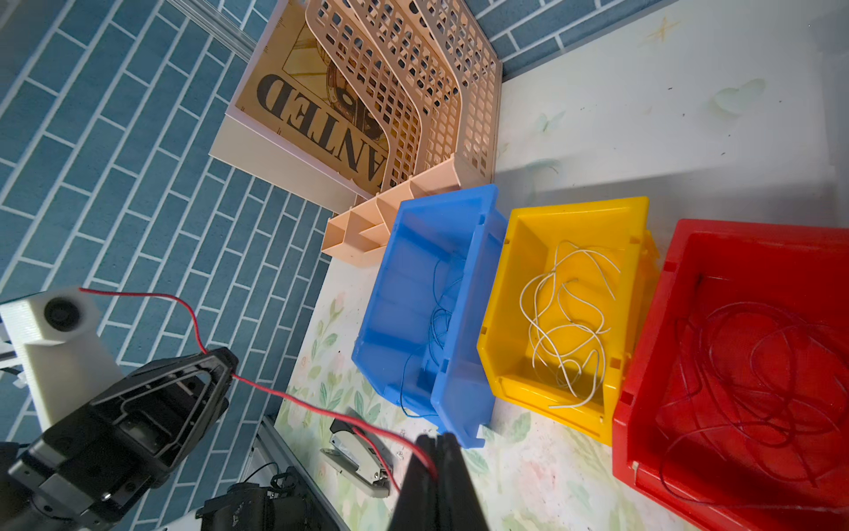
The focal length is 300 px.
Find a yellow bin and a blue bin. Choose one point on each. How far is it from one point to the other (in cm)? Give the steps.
Yellow bin: pixel (606, 225), depth ≈ 27.0 cm
Blue bin: pixel (414, 356), depth ≈ 42.3 cm
Offset in the image plane ≈ 23.4 cm
Depth offset = 42.3 - 27.0 = 15.3 cm
Distance = √(offset in the image plane² + depth offset²) = √(23.4² + 15.3²) = 28.0 cm
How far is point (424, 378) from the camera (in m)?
0.420
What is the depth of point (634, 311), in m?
0.222
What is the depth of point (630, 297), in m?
0.220
